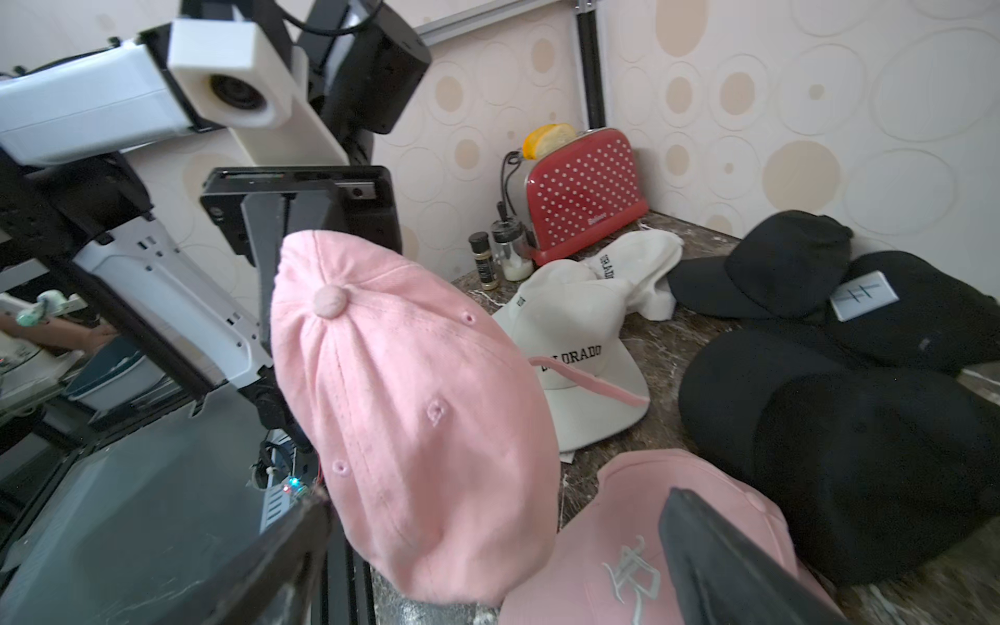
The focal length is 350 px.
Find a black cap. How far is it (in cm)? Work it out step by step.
Location: (779, 276)
Edge pixels: (760, 223), (760, 318)
Apparent span = 318 - 223 = 95 px
Actual span ~ 12.1 cm
Depth = focal length * actual span / apparent span = 350 * 12.1 / 95 = 44.6 cm
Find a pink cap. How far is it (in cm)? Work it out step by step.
Location: (411, 389)
Edge pixels: (318, 453), (527, 360)
Apparent span = sqrt((527 - 318)**2 + (453 - 360)**2) = 229 px
Actual span ~ 10.0 cm
Depth = focal length * actual span / apparent span = 350 * 10.0 / 229 = 15.3 cm
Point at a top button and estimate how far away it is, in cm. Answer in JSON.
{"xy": [331, 296], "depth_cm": 15.3}
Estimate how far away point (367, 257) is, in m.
0.167
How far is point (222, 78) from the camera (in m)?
0.142
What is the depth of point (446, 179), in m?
0.769
